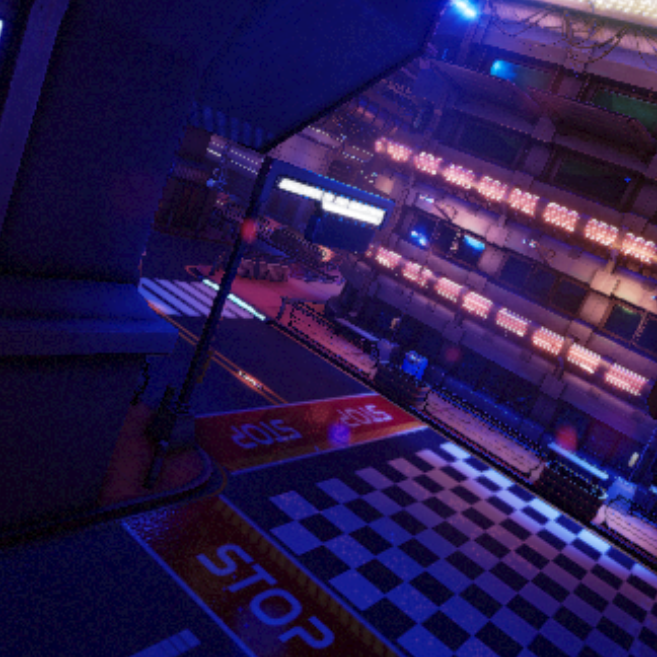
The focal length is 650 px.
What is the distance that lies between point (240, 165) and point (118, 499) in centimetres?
5085

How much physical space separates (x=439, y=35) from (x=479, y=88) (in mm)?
5308

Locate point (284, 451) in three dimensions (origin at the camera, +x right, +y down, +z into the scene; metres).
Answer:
(-1.15, 3.43, 18.45)

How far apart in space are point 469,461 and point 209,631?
1357cm

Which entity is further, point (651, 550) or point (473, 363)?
point (473, 363)

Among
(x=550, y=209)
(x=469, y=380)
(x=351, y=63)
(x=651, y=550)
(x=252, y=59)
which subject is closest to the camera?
(x=252, y=59)

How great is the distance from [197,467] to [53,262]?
6.86 metres

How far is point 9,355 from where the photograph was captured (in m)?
9.76

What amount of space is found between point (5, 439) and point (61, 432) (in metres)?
0.95

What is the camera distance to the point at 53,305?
1037 cm

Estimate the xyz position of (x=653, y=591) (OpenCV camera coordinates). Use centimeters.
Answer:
(970, 780, 1858)

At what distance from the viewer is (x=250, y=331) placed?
27417 millimetres

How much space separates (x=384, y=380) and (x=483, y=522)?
8540 mm

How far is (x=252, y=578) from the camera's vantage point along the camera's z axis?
12895 mm

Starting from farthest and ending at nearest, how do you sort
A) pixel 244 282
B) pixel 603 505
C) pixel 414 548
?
pixel 244 282 → pixel 603 505 → pixel 414 548

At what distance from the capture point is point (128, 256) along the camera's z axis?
37.2 feet

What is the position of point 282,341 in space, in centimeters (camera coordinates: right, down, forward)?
(-183, 54, 2779)

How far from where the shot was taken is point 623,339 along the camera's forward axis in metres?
24.9

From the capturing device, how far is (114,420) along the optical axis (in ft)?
40.1

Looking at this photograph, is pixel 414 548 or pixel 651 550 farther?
pixel 651 550

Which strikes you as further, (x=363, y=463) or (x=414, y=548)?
(x=363, y=463)

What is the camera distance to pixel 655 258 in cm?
2292

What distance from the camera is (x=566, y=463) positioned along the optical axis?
25.7m
